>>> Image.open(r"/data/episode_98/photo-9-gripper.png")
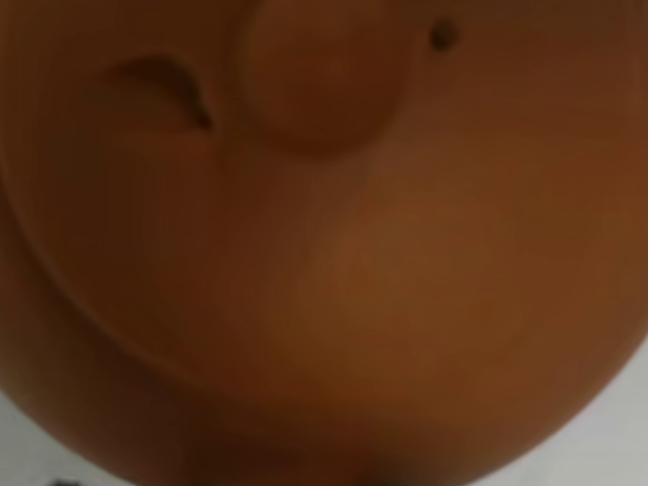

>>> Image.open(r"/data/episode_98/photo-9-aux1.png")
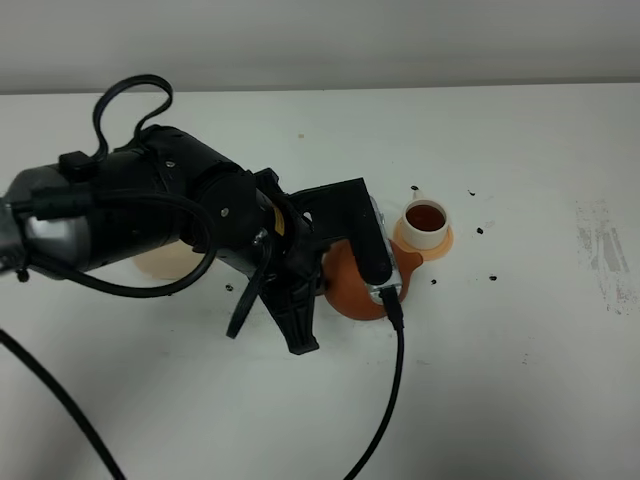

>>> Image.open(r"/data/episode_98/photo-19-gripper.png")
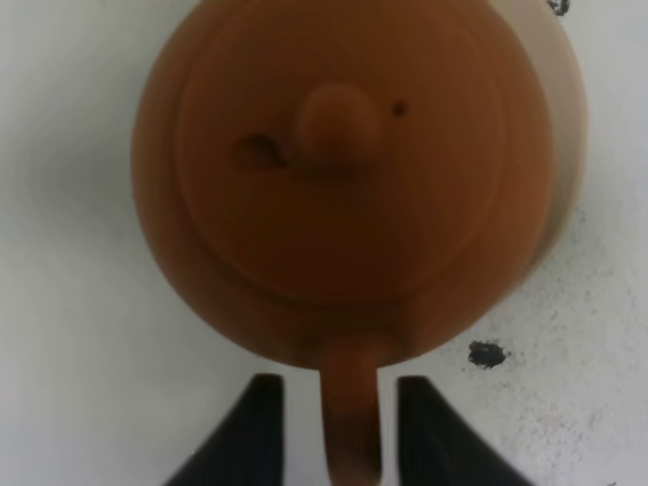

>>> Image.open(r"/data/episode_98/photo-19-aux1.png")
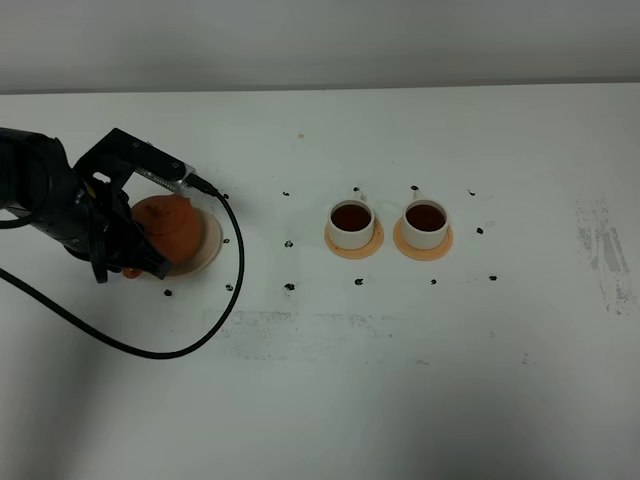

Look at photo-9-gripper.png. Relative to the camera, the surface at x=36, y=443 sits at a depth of 25 cm.
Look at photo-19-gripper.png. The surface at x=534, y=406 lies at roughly 18 cm from the camera.
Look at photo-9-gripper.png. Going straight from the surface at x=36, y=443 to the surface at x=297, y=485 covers 16 cm.
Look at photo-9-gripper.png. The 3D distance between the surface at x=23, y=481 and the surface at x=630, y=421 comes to 13 cm.
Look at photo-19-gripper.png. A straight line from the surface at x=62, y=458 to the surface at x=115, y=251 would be 7 cm long.
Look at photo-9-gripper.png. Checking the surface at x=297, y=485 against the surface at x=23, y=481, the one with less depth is the surface at x=297, y=485.
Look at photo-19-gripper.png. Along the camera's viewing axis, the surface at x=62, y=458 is 19 cm out.
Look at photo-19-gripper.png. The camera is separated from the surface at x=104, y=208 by 19 cm.
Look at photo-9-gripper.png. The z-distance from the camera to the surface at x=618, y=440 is 23 cm.
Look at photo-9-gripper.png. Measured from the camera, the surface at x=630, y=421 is 23 cm away.
